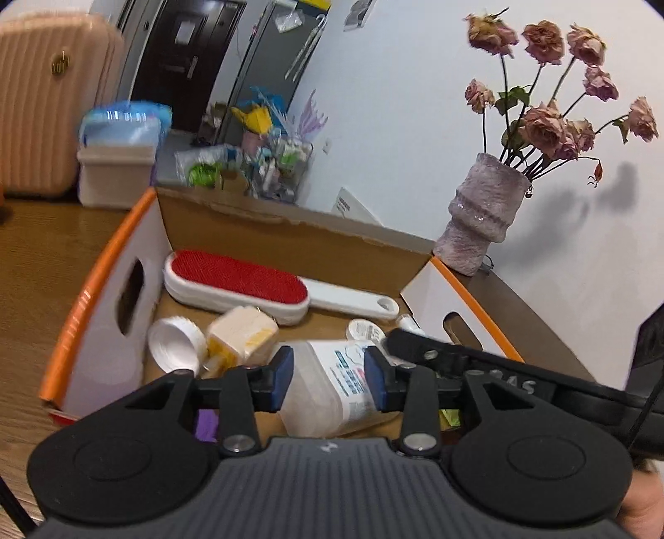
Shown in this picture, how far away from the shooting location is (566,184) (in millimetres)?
553

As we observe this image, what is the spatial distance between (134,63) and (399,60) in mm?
3764

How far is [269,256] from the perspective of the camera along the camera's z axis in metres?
0.31

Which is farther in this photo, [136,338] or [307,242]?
[307,242]

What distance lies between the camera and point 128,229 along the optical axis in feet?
0.58

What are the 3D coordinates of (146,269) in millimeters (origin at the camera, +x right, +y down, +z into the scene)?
(-142, -5, 210)

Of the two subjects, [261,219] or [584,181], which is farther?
[584,181]

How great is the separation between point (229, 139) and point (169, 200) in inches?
108.50

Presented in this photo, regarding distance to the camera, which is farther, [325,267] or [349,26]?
[349,26]

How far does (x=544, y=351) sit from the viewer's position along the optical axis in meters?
0.45

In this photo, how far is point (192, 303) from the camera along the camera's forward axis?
23.4cm

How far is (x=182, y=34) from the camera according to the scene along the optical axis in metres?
2.87

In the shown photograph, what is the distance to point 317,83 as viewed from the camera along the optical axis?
2.05 meters

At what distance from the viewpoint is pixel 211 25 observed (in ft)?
9.65

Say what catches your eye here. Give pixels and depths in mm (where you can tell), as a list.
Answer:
- red brush (236, 284): 246 mm
- white bottle (332, 390)

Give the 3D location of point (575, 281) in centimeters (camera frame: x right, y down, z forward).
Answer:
(54.2, 1.1, 52.9)

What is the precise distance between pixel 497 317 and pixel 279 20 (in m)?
2.88

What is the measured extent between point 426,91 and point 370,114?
1.315ft
